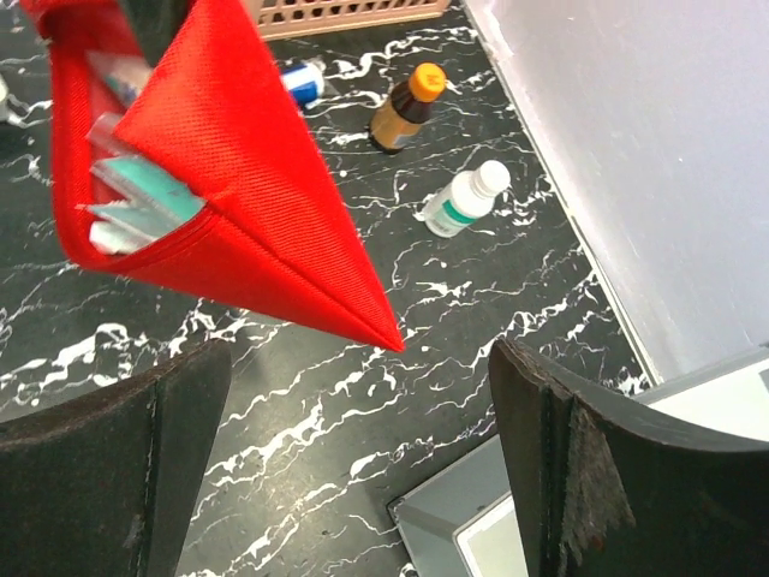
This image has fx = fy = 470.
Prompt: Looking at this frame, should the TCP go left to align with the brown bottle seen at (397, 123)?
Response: no

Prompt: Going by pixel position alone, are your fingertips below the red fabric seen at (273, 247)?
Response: Yes.

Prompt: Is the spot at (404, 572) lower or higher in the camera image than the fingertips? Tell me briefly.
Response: The spot at (404, 572) is lower in the camera image.

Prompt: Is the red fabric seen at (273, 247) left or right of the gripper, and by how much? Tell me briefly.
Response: 0.026 metres to the left to line up with the red fabric seen at (273, 247).

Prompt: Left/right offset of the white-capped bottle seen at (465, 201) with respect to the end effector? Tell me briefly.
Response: 0.086 metres to the right or so.

